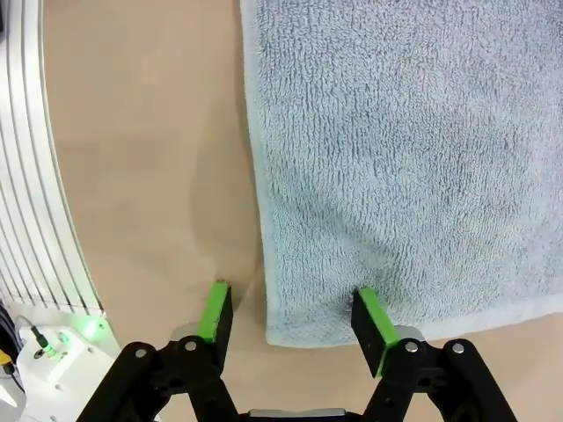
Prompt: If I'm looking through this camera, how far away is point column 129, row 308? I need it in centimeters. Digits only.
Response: 15.9

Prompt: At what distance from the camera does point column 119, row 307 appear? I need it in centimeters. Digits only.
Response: 15.9

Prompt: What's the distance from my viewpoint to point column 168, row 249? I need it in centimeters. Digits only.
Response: 14.1

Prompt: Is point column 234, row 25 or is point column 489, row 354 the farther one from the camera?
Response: point column 489, row 354

